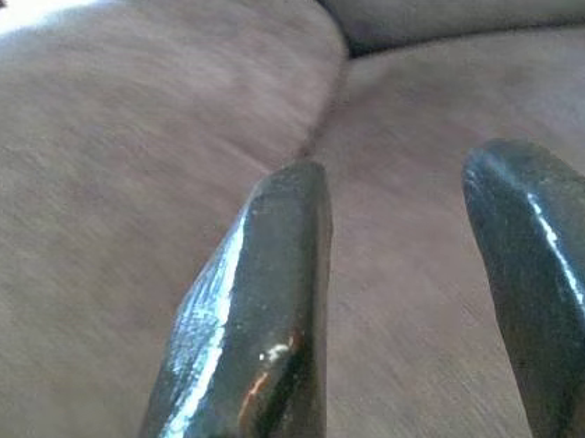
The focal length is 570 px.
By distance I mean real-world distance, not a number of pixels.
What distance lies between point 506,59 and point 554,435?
453 millimetres

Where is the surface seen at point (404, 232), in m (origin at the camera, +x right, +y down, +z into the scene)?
(0.062, 0.007, 0.306)

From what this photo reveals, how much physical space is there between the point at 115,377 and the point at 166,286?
4.8 centimetres

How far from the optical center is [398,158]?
368mm

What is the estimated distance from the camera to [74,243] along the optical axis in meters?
0.24

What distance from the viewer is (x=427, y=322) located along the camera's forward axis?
0.855 feet

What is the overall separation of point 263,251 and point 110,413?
0.18 meters

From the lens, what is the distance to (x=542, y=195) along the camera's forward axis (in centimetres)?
6.9

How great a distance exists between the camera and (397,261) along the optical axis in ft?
0.96

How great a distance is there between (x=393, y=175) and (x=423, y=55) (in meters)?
0.22

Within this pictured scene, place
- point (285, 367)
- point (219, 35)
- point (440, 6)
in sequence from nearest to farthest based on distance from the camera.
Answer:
point (285, 367) < point (219, 35) < point (440, 6)

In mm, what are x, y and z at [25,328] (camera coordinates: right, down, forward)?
(-96, 39, 212)

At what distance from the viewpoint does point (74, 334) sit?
0.725 feet

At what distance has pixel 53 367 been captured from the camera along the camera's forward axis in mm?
212

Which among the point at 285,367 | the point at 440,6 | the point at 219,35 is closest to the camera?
the point at 285,367

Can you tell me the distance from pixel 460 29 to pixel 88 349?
0.47m

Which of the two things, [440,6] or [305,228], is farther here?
[440,6]

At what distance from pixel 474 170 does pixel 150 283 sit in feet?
0.62

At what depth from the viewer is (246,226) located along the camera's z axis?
71 millimetres

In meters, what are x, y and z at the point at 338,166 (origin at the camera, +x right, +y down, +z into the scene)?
(0.032, -0.036, 0.382)

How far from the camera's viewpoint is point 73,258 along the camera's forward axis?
0.775 ft

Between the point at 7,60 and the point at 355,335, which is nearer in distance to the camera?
the point at 355,335

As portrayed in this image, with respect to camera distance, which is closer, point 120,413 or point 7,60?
point 120,413
